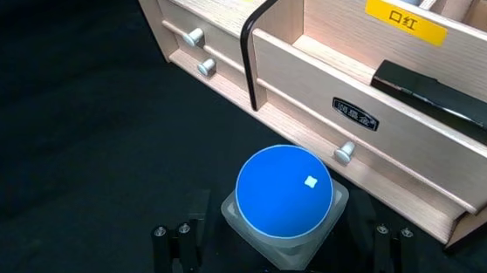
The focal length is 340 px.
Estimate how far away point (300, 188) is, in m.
0.189
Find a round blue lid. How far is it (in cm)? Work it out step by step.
Position in the image: (283, 184)
Endpoints: (236, 191), (332, 191)
Size in the image = 332 - 236 = 96 px
Physical size ≈ 5.3 cm
Distance from the camera = focal length · physical size / size in the image = 340 · 5.3 / 96 = 18.8 cm
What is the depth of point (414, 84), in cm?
21.4
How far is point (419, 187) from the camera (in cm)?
21.7
